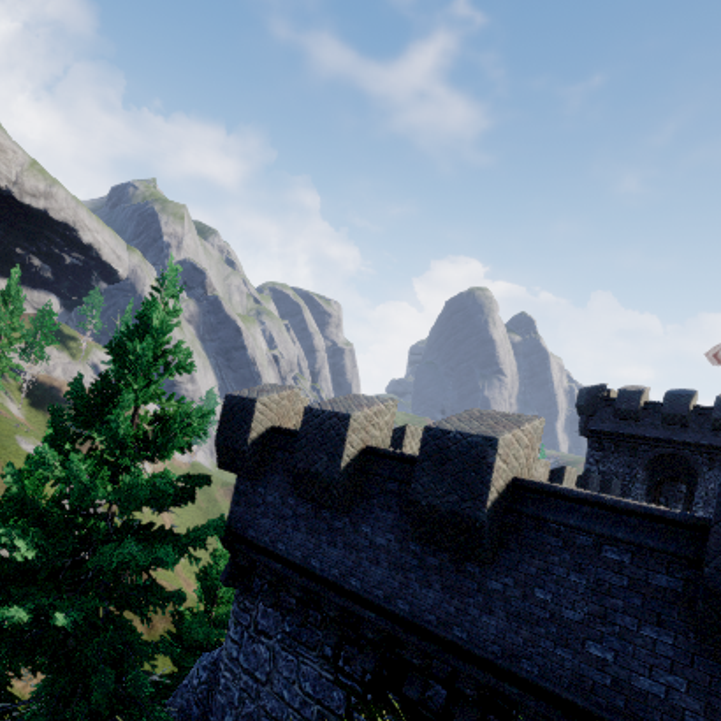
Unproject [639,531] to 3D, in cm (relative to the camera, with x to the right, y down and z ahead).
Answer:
(337, 213, 706)

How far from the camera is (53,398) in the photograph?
243 feet

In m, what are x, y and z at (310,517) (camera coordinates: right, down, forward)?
(-1.03, 3.18, 10.99)

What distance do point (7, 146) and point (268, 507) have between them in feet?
277

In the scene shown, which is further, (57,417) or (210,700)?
(210,700)

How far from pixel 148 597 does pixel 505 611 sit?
28.0 ft

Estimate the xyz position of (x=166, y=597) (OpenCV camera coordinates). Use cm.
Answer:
(-468, 570, 1277)

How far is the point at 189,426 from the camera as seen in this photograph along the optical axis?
11.7 metres

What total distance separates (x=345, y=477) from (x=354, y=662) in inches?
134

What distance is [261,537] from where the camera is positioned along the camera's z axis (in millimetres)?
11878

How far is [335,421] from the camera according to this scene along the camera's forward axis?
34.2 ft

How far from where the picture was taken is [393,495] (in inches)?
384

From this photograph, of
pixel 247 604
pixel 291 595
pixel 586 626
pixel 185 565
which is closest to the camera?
pixel 586 626

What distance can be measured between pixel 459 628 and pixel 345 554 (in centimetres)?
258

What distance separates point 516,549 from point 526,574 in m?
0.35

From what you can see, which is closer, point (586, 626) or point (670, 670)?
point (670, 670)

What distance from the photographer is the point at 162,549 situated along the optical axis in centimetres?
975

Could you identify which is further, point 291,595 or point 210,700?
point 210,700

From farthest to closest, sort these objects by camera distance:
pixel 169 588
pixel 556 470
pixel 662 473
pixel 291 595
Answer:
pixel 169 588 → pixel 662 473 → pixel 556 470 → pixel 291 595

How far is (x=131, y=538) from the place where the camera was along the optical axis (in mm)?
10271

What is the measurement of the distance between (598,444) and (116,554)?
3350 cm

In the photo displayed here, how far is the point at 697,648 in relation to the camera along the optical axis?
639 centimetres

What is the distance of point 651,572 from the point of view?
22.6 feet
